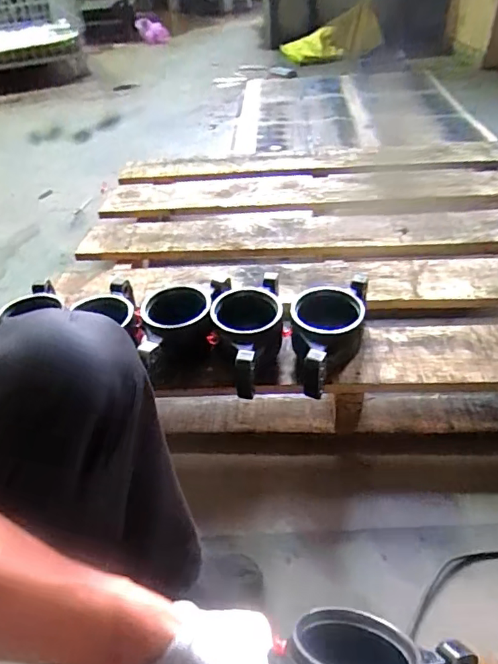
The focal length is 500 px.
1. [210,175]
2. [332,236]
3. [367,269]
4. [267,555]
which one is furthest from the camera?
[210,175]

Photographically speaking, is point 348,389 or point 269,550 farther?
point 348,389

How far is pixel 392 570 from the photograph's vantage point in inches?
27.49

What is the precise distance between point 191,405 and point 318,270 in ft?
1.30

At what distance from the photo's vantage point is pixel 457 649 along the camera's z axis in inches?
18.38

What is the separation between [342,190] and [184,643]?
1271 millimetres

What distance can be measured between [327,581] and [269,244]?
71.8cm

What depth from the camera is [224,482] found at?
2.756ft

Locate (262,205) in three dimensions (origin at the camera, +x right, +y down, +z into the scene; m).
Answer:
(0.038, -0.352, 1.392)

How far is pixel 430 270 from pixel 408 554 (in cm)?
57.4

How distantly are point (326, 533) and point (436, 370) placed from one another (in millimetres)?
314

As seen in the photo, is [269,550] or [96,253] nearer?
[269,550]

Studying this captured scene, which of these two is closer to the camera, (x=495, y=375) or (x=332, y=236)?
(x=495, y=375)

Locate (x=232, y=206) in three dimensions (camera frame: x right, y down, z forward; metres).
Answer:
(-0.045, -0.348, 1.385)

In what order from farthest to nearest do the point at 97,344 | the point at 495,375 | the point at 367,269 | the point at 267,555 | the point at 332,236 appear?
the point at 332,236 > the point at 367,269 > the point at 495,375 > the point at 267,555 > the point at 97,344

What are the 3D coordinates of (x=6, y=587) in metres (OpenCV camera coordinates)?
(-0.152, 0.160, 0.313)

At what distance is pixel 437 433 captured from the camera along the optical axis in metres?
0.85

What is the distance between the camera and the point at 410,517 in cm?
75.5

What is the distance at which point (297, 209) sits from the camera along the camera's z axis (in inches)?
54.04

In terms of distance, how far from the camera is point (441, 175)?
1.46 m

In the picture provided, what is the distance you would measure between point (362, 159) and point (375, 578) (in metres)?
1.23

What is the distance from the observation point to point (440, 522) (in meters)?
0.75

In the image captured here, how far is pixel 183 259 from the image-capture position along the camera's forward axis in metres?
1.18
